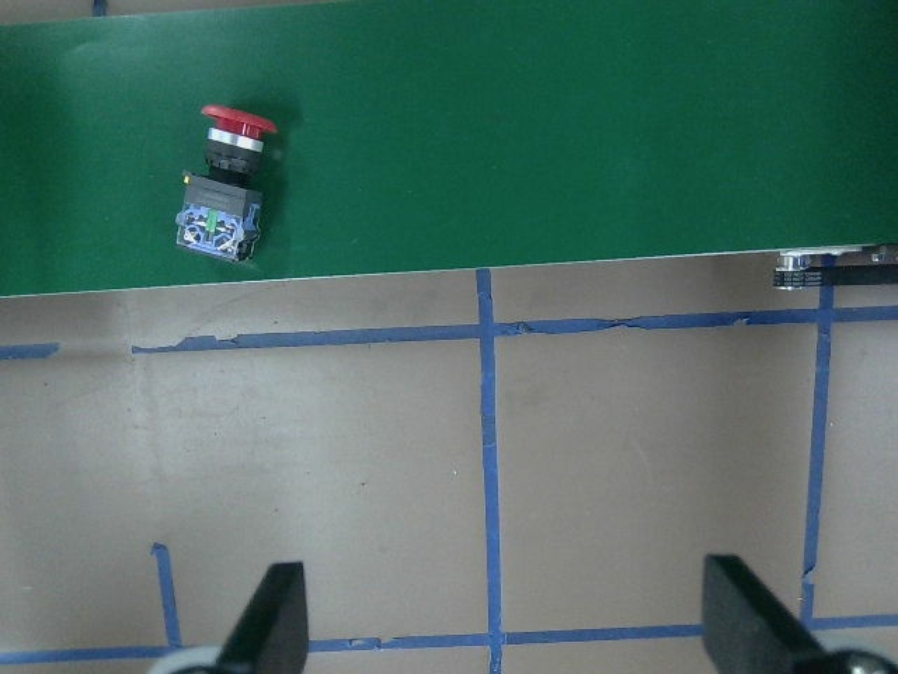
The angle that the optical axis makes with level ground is 80°.
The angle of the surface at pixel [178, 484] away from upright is 90°.
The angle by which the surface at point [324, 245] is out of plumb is 85°.
